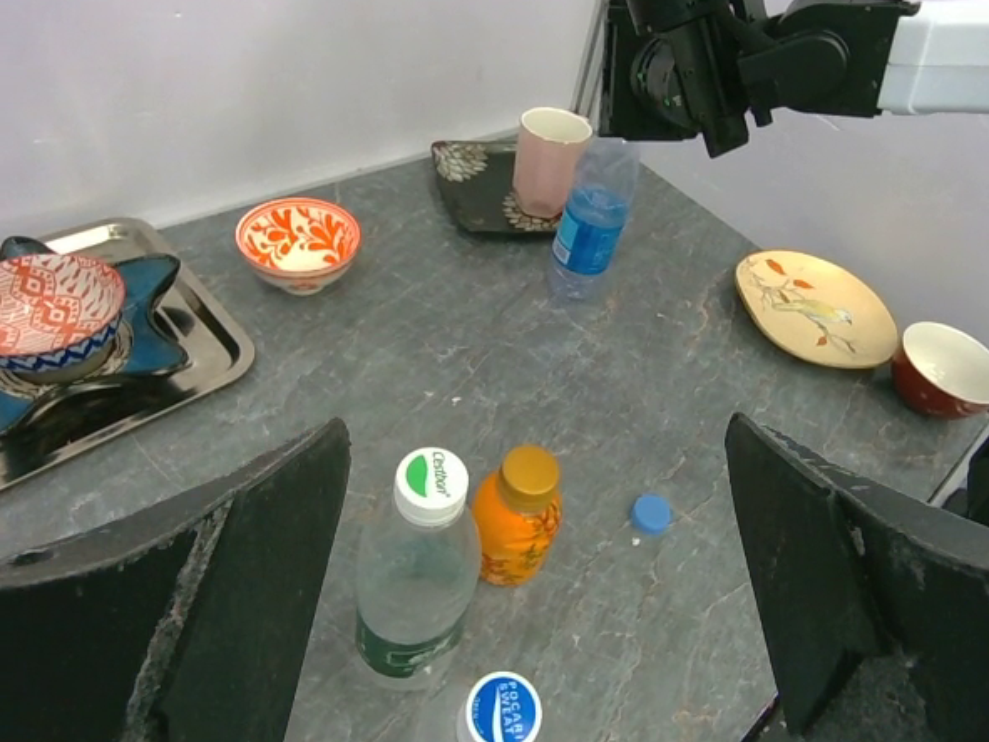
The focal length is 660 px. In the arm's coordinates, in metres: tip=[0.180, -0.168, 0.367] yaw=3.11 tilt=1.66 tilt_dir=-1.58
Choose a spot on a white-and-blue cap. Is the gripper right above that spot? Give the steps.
White-and-blue cap: pixel (504, 711)
Where the gripper would land: below the image
Error right in the image: about 0.014 m
Error up in the image: about -0.016 m (as if seen from straight overhead; perspective puts the point's pixel above the landing spot)
Image right, in the arm's axes = (cos(yaw), sin(yaw)) = (cos(3.11), sin(3.11)) = (-1.000, 0.032)
Image up, in the arm's axes = (-sin(yaw), cos(yaw)) = (-0.032, -1.000)
Move = error right * image right + error up * image up = 0.014 * (-1.000, 0.032) + (-0.016) * (-0.032, -1.000) = (-0.013, 0.016) m
New position = tip + move = (0.180, -0.168) + (-0.013, 0.016) = (0.167, -0.152) m
Length of the move = sqrt((-0.013)^2 + 0.016^2) = 0.021 m
Lined up (within 0.02 m)? 0.021 >= 0.02, so no
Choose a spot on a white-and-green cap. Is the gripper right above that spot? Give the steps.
White-and-green cap: pixel (432, 481)
Where the gripper would land: below the image
Error right in the image: about -0.023 m
Error up in the image: about 0.069 m
Image right, in the arm's axes = (cos(yaw), sin(yaw)) = (cos(3.11), sin(3.11)) = (-1.000, 0.032)
Image up, in the arm's axes = (-sin(yaw), cos(yaw)) = (-0.032, -1.000)
Move = error right * image right + error up * image up = -0.023 * (-1.000, 0.032) + 0.069 * (-0.032, -1.000) = (0.021, -0.070) m
New position = tip + move = (0.180, -0.168) + (0.021, -0.070) = (0.201, -0.238) m
Length of the move = sqrt(0.021^2 + (-0.070)^2) = 0.073 m
Lined up (within 0.02 m)? 0.073 >= 0.02, so no
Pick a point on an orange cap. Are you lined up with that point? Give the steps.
Orange cap: pixel (529, 473)
Where the gripper would land: below the image
Error right in the image: about 0.036 m
Error up in the image: about 0.153 m
Image right, in the arm's axes = (cos(yaw), sin(yaw)) = (cos(3.11), sin(3.11)) = (-1.000, 0.032)
Image up, in the arm's axes = (-sin(yaw), cos(yaw)) = (-0.032, -1.000)
Move = error right * image right + error up * image up = 0.036 * (-1.000, 0.032) + 0.153 * (-0.032, -1.000) = (-0.041, -0.152) m
New position = tip + move = (0.180, -0.168) + (-0.041, -0.152) = (0.139, -0.320) m
Length of the move = sqrt((-0.041)^2 + (-0.152)^2) = 0.157 m
Lined up (within 0.02 m)? 0.157 >= 0.02, so no
